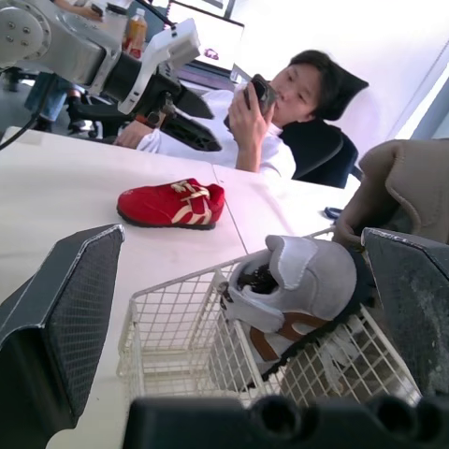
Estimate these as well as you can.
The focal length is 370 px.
What depth direction, closer to the camera or farther from it, takes the phone to the red shoe?
a. closer
b. farther
Answer:
a
If the robot picked up the red shoe, which horizontal direction would it need to carry it to reach the phone?
a. right
b. left
Answer:
a
With the gripper fingers opening to 20 centimeters, is the red shoe narrow enough to fit between them?
a. Yes
b. No
Answer:
a
